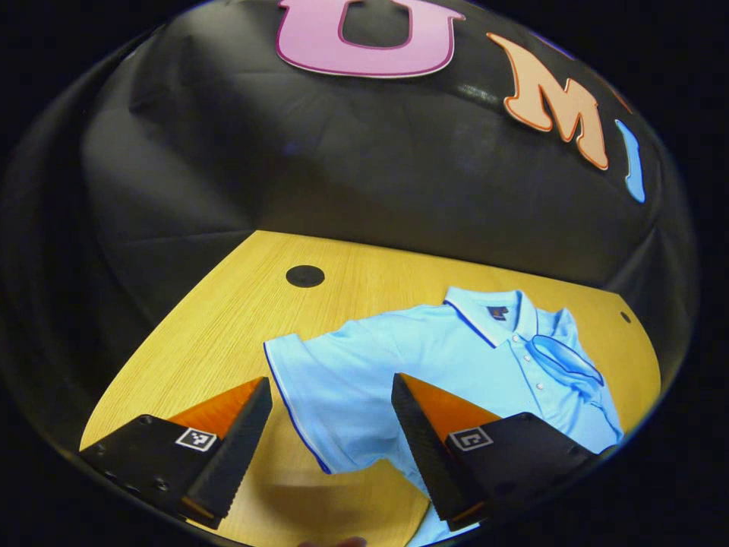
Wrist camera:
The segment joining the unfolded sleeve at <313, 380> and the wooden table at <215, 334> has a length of 0.114 m.
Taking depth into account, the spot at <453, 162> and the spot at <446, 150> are 0.023 m apart.
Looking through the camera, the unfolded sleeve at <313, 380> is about 0.183 m away.
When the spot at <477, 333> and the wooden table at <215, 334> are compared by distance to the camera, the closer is the wooden table at <215, 334>.
